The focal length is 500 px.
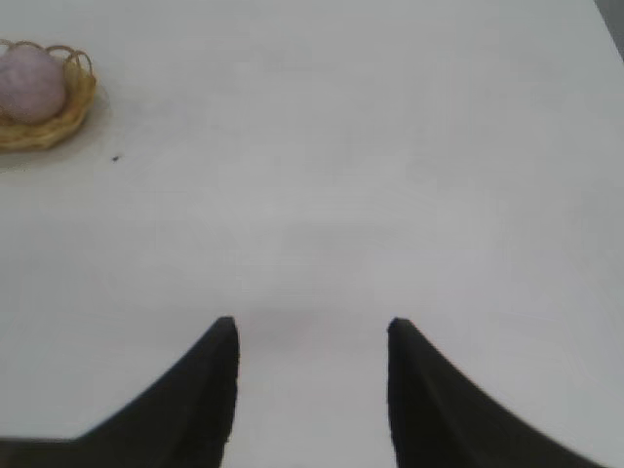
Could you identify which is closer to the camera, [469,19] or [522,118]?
[522,118]

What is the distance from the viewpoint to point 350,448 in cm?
29.4

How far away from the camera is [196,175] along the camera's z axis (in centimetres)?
41.7

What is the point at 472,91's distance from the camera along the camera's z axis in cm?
46.2

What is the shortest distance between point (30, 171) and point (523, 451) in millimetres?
452

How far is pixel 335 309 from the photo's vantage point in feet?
1.130

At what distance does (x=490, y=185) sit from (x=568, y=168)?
0.220ft

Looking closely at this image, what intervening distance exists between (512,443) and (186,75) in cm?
47.8

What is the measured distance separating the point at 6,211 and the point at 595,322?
0.443 metres

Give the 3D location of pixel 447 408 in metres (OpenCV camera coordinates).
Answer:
(0.022, 0.030, 0.083)

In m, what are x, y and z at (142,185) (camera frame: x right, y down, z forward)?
(-0.142, -0.031, 0.412)

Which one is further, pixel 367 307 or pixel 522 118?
pixel 522 118

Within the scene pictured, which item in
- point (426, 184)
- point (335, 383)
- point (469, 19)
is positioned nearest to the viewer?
point (335, 383)

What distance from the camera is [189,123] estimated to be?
452mm

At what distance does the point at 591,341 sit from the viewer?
1.071 ft

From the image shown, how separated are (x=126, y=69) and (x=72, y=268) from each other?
0.224 metres

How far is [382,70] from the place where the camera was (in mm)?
483

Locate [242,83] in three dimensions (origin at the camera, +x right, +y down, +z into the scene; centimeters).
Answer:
(-7.0, -13.4, 48.0)

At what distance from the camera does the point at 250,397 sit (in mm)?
313

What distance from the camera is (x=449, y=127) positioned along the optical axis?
0.438m

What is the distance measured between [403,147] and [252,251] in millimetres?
158

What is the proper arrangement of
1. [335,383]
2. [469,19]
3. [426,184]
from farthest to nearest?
[469,19]
[426,184]
[335,383]

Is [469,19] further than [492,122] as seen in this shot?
Yes
